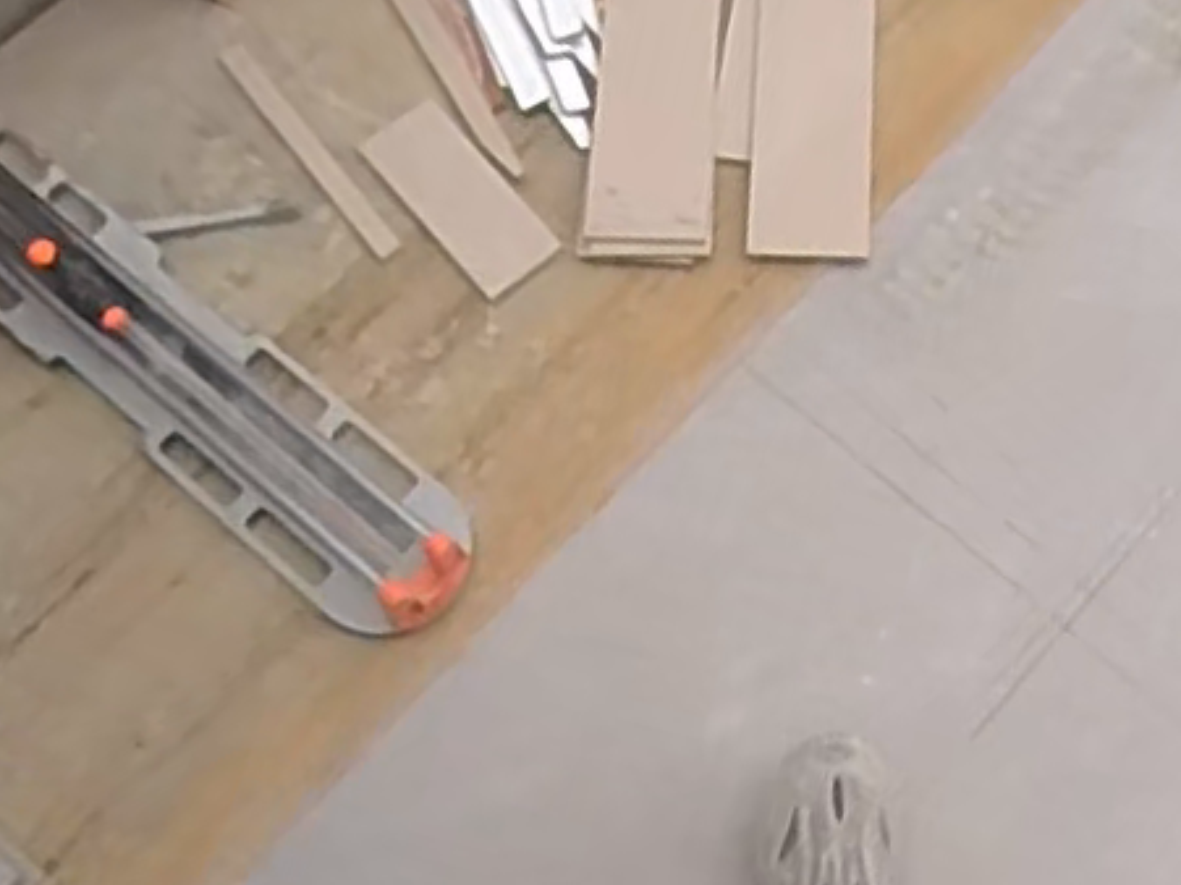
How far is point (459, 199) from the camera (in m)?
1.443
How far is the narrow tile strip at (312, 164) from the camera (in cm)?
147.4
